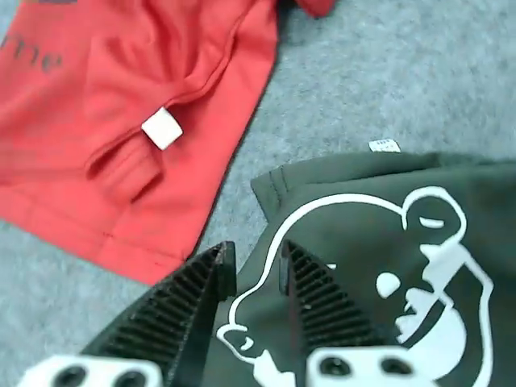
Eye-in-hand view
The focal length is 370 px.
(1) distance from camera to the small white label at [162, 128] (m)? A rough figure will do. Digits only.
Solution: 0.19
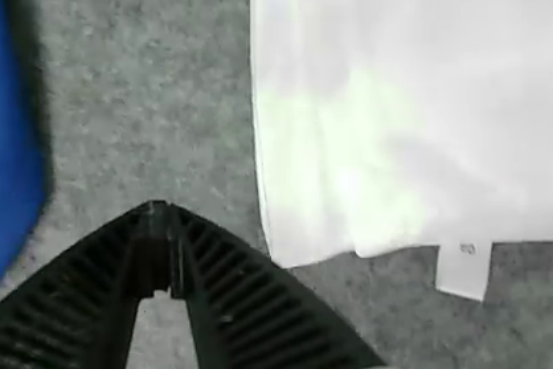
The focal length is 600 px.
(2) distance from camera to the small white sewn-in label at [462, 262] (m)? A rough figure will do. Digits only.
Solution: 0.19
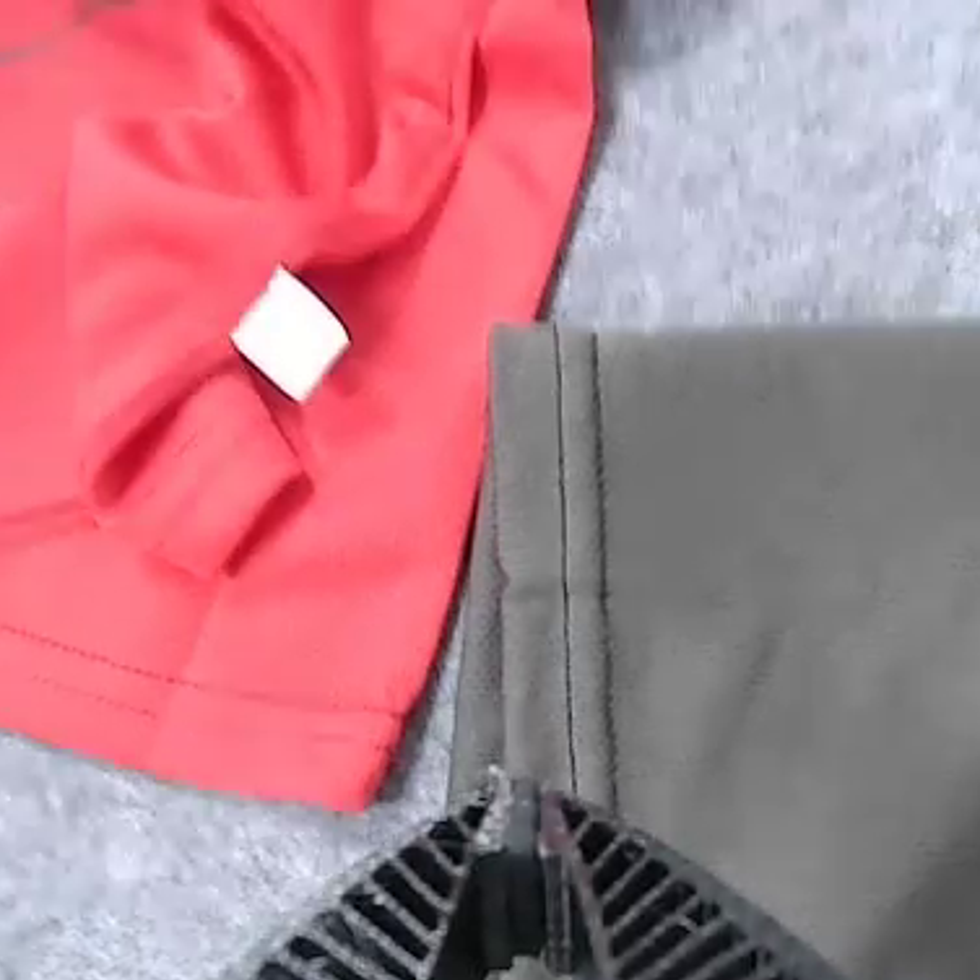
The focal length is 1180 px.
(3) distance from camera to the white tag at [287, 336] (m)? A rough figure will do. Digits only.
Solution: 0.21
